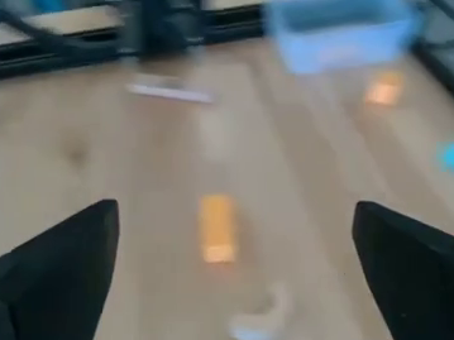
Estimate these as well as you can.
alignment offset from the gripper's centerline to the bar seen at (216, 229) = 0.4 centimeters to the right, 15.5 centimeters down
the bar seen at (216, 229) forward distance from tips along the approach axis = 25.9 centimeters
